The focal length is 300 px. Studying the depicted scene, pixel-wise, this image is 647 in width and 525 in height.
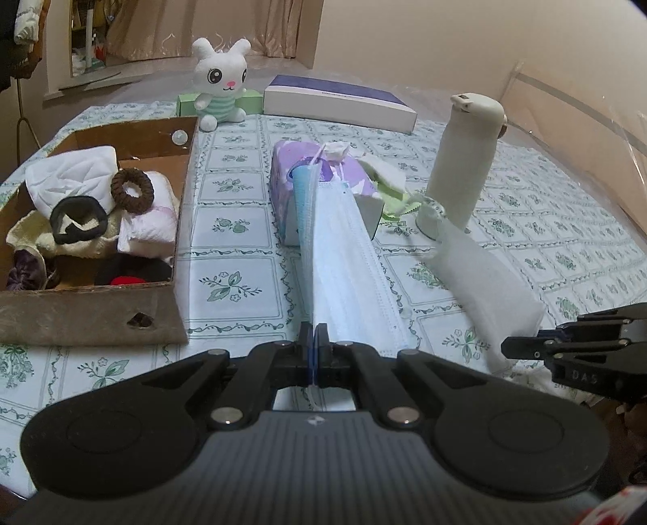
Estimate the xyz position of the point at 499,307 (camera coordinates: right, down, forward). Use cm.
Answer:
(16.6, 4.7, 23.4)

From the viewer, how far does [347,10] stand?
107.4 cm

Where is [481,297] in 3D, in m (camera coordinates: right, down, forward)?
(0.156, 0.040, 0.252)

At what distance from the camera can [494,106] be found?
0.253 meters

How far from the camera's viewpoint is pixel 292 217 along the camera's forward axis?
0.279m

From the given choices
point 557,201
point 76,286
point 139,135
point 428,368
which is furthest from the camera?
point 557,201

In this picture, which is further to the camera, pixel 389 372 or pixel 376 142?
pixel 376 142

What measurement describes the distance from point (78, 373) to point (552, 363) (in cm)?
34.0

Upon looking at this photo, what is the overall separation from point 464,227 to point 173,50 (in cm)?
218.1

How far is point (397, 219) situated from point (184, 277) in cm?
26.8

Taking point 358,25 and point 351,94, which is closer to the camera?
point 351,94

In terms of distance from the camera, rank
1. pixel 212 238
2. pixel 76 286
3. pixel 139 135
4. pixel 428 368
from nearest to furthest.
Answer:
pixel 428 368 → pixel 76 286 → pixel 212 238 → pixel 139 135

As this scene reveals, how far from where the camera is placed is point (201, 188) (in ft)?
1.172

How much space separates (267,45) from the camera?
5.494 feet

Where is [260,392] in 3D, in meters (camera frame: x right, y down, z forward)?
(-0.014, 0.035, 0.071)

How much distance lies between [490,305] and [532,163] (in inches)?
33.92

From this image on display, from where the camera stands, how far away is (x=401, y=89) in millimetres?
1197

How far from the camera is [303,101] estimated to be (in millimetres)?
608

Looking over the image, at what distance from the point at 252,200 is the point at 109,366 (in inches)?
9.60

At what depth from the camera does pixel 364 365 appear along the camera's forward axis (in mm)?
89

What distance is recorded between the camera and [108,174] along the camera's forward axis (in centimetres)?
23.0

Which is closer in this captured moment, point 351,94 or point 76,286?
point 76,286

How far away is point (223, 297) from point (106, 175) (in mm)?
166
